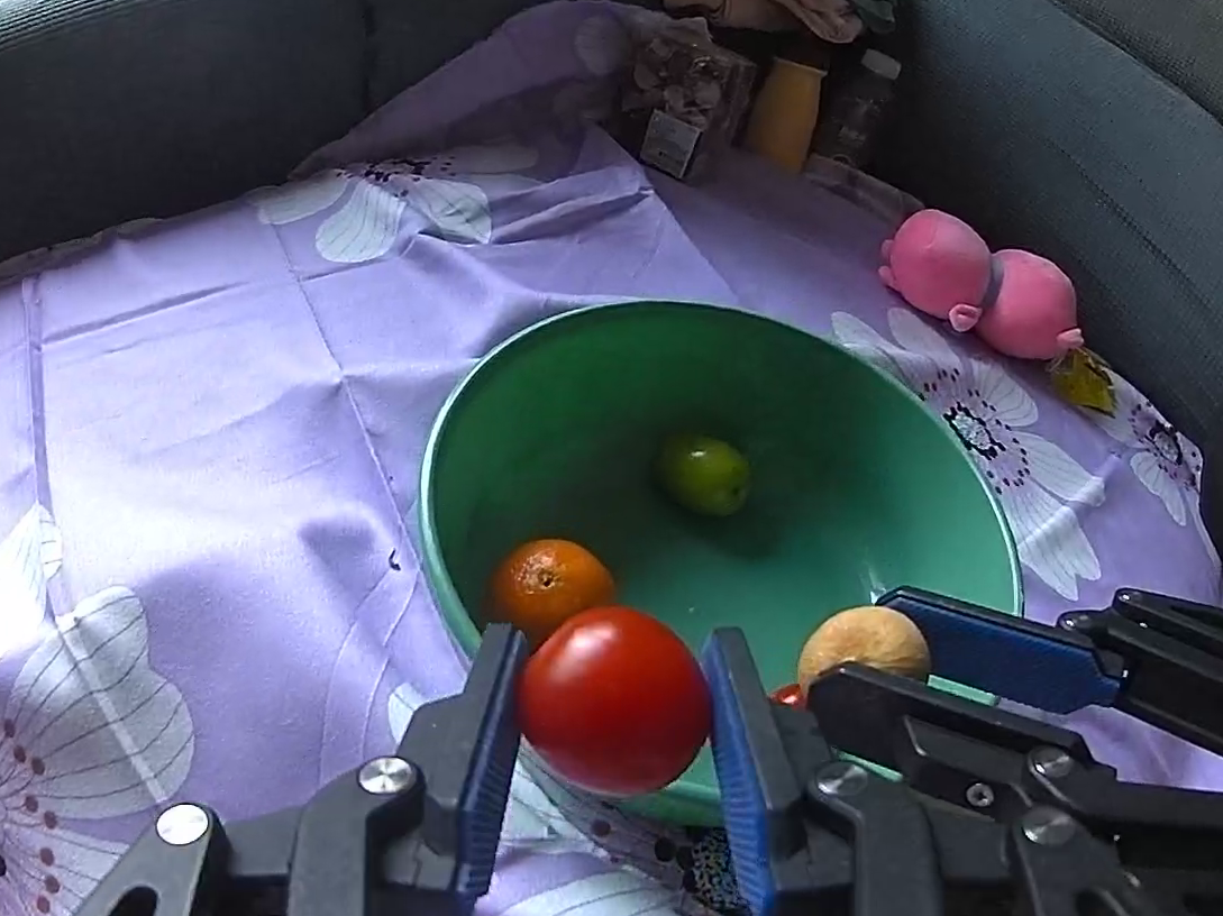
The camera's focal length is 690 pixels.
Q: Ignore everything else; how wide is the big red tomato located at x=611, y=690?
A: 29 millimeters
Q: What is the Euclidean distance between the orange located at x=542, y=584 and the pink plush toy located at x=1011, y=295?
A: 457 millimeters
